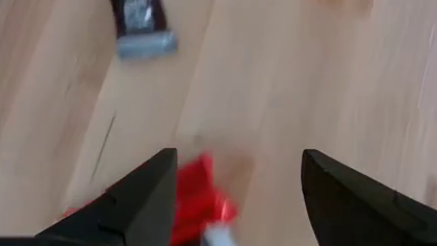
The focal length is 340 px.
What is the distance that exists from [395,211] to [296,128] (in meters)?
0.110

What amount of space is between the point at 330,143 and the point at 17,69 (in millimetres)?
175

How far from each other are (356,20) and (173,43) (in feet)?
0.338

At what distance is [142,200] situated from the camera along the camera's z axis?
71 mm

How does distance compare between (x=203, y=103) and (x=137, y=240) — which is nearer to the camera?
(x=137, y=240)

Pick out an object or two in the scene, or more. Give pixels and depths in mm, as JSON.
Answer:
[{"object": "red candy", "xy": [193, 209], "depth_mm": 157}]

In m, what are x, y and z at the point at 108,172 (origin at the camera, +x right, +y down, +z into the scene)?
(-0.057, 0.025, 0.175)

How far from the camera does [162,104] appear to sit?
18.1 cm

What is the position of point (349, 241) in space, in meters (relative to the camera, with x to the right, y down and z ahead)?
(0.031, 0.028, 0.080)

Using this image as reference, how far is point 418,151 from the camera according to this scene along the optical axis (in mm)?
176

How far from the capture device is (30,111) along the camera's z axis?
0.181m

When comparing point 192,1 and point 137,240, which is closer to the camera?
point 137,240

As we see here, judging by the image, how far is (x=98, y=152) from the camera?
177 mm

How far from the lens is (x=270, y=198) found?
17.3 cm

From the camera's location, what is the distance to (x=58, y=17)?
0.621 ft

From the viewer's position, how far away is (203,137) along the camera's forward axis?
0.583ft

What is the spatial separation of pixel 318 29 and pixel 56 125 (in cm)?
15.2
